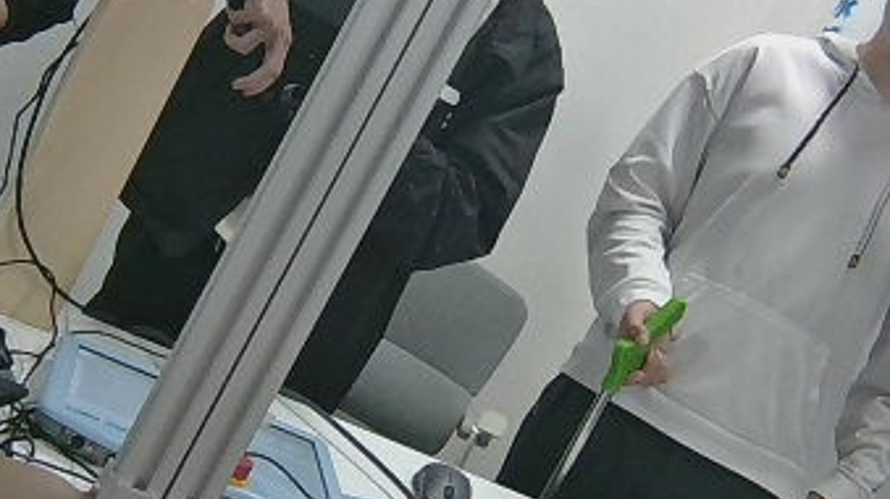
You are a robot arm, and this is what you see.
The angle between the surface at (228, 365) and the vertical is 1 degree.
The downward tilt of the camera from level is 7 degrees.
